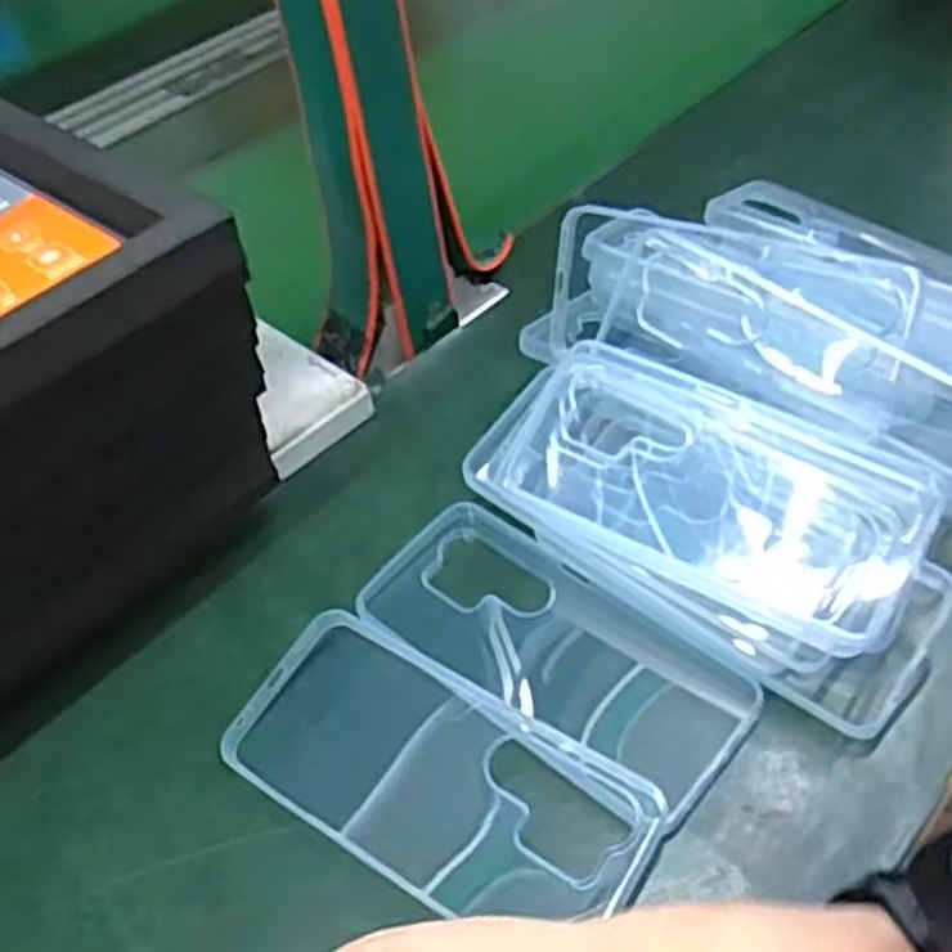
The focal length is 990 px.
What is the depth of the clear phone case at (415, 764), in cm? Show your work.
Edge pixels: (257, 688), (626, 899)
True span ≈ 17.0 cm
Span in pixels = √((626 − 257)² + (899 − 688)²) = 425 px
Depth = focal length × true span ÷ span in pixels = 990 × 17.0 ÷ 425 = 39.6 cm
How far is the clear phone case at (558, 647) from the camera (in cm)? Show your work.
Edge pixels: (407, 542), (724, 767)
True span ≈ 17.2 cm
Span in pixels = √((724 − 407)² + (767 − 542)²) = 389 px
Depth = focal length × true span ÷ span in pixels = 990 × 17.2 ÷ 389 = 43.8 cm
